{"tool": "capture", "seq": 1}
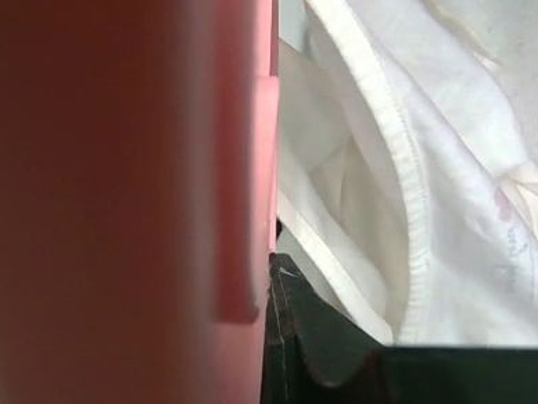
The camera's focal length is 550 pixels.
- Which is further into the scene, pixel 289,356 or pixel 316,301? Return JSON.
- {"result": "pixel 316,301"}
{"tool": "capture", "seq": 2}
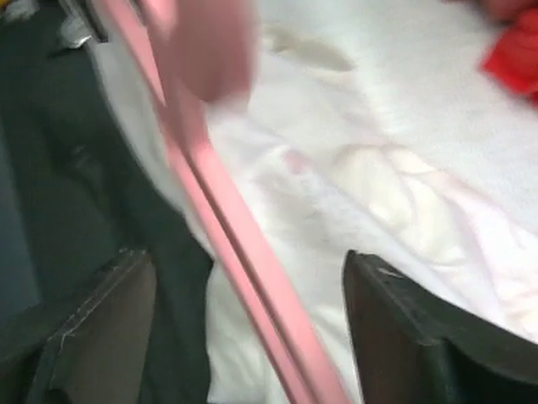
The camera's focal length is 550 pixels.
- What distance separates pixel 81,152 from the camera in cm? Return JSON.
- {"result_cm": 43.1}
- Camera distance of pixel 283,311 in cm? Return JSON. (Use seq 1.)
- {"result_cm": 9.7}
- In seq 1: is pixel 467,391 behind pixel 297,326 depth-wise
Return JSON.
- {"result": false}
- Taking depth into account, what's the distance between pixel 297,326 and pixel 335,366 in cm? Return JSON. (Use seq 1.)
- {"result_cm": 1.9}
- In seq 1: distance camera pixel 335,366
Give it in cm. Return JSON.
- {"result_cm": 7.2}
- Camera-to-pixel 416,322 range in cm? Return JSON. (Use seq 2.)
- {"result_cm": 9.3}
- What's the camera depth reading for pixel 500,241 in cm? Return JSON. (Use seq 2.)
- {"result_cm": 39.4}
